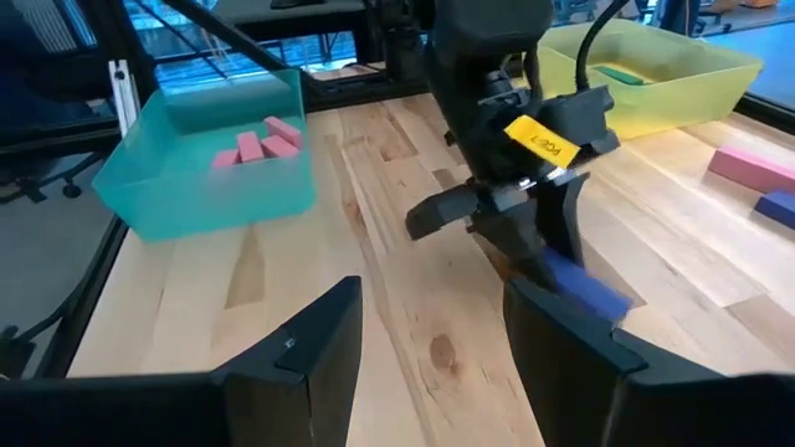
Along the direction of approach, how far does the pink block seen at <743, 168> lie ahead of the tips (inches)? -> 11.2in
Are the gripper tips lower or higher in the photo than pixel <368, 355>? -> higher
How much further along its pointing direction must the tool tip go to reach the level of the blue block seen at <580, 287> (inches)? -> 6.0in
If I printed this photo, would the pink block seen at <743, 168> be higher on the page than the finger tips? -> yes
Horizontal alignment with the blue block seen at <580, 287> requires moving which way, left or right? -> right
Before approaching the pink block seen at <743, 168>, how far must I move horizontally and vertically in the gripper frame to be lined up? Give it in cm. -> 31.5cm to the right / 3.0cm down
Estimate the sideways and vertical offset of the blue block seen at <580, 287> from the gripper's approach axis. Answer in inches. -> 4.4in to the right / 3.4in down
